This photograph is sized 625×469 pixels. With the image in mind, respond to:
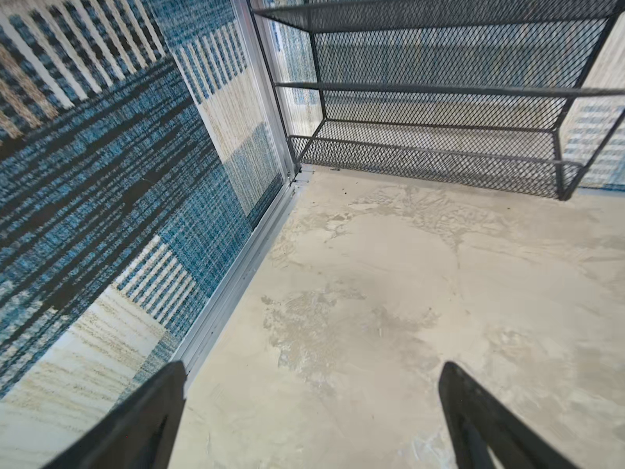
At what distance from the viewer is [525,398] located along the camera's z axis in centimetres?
23.8

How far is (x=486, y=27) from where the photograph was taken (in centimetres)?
29.5

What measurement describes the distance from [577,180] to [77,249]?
47.5 centimetres

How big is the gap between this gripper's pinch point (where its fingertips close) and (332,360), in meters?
0.209

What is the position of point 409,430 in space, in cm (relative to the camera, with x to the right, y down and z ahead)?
(8.6, 16.3, 23.9)

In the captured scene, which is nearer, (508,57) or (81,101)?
(81,101)

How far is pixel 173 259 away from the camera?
35.0 centimetres

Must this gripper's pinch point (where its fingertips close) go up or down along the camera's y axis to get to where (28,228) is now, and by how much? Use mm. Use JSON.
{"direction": "up", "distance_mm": 53}

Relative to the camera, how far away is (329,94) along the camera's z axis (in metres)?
0.421

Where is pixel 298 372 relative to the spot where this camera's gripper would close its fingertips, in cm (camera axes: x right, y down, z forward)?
(-1.4, 9.0, 19.1)

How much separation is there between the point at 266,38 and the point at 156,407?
44.7 centimetres

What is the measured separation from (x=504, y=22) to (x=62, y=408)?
0.592 metres

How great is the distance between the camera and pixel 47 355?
0.793 ft

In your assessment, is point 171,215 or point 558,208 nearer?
point 171,215

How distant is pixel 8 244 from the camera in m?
0.205

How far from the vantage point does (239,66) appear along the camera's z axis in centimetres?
39.9

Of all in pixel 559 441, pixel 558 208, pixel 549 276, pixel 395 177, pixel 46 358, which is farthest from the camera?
pixel 395 177

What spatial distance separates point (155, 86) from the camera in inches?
11.37

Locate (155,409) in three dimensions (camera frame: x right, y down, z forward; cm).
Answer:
(-4.5, 4.7, 7.6)

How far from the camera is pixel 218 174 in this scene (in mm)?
398

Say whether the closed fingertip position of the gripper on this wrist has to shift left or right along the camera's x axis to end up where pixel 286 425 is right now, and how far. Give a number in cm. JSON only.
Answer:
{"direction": "left", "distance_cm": 2.3}

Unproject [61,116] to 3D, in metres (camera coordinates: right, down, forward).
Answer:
(-0.217, -0.095, 0.220)

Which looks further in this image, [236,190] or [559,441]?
[236,190]

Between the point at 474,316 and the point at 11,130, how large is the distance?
445mm

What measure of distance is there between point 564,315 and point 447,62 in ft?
0.995

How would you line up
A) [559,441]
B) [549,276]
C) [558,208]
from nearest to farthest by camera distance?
[559,441] → [549,276] → [558,208]

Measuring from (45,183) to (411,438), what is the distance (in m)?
0.376
